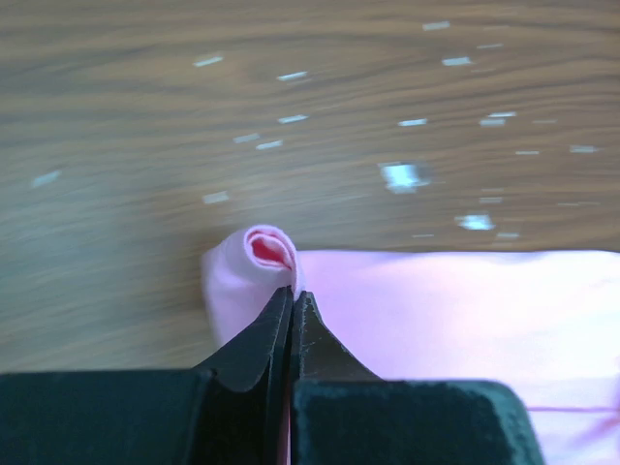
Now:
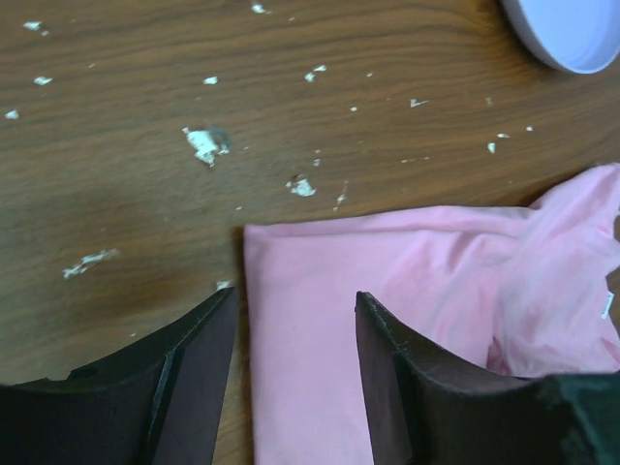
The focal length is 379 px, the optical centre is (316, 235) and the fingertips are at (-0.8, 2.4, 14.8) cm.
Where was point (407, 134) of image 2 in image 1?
[574, 178]
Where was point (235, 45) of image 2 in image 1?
[430, 93]
